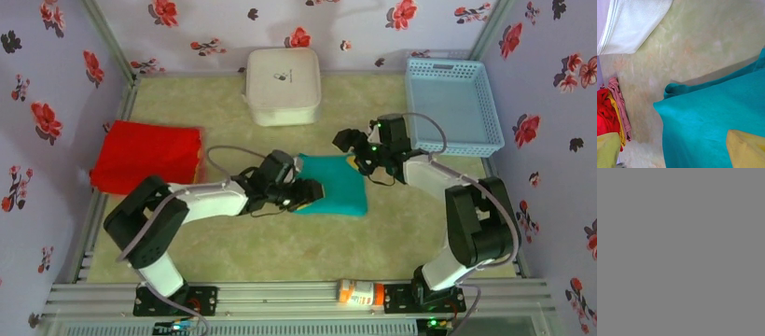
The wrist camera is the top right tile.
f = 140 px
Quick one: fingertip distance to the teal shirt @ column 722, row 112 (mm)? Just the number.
82
